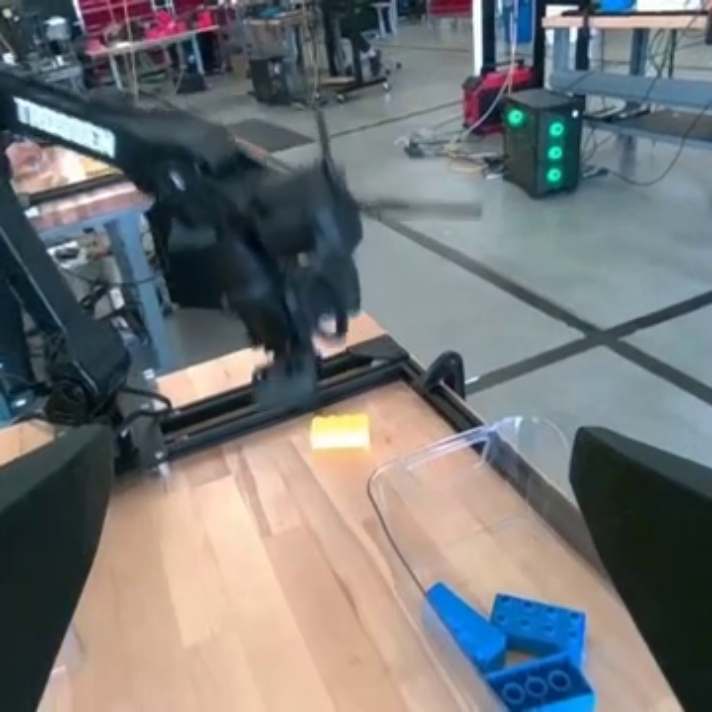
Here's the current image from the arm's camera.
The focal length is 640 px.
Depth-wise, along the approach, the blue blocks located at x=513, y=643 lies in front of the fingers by 10.2 inches.
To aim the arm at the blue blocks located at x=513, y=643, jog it 6.2 inches right and 12.0 inches down.
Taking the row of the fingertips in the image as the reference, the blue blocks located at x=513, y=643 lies below it.
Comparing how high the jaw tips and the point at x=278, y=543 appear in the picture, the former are higher.
